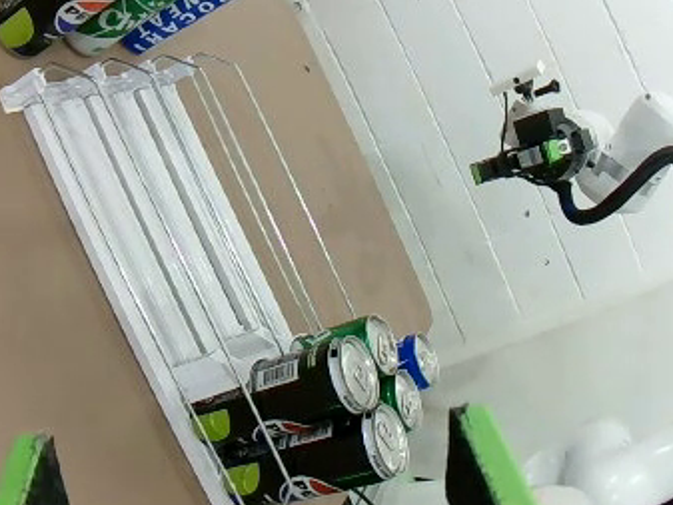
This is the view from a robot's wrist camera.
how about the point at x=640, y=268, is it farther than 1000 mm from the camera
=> yes
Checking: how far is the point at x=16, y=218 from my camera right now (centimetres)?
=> approx. 45.3 cm
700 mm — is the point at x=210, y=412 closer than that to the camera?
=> yes
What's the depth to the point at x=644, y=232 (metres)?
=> approx. 1.967 m
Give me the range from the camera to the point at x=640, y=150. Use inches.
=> approx. 35.1 in
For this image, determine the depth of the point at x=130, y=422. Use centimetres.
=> approx. 48.7 cm
